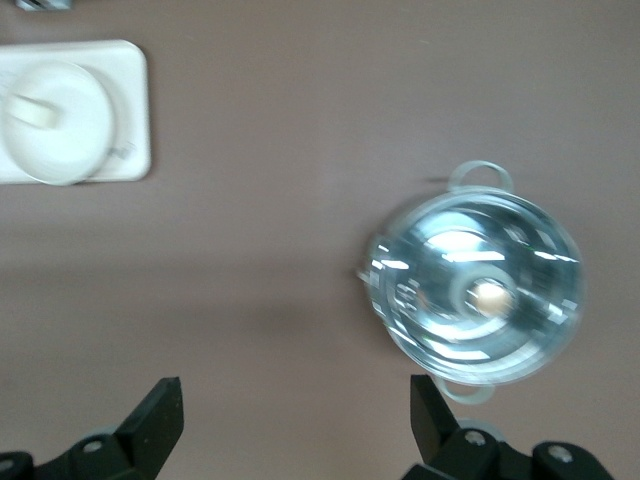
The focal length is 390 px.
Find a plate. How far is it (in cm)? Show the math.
Location: (70, 140)
Edges: (57, 184), (58, 61)
Apparent size = √((58 − 57)² + (184 − 61)²) = 123 px
True size ≈ 20.1 cm
Depth = focal length × true size / apparent size = 390 × 20.1 / 123 = 63.7 cm
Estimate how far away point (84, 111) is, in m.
0.635
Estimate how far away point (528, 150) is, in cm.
57.6
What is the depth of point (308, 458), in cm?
65.5
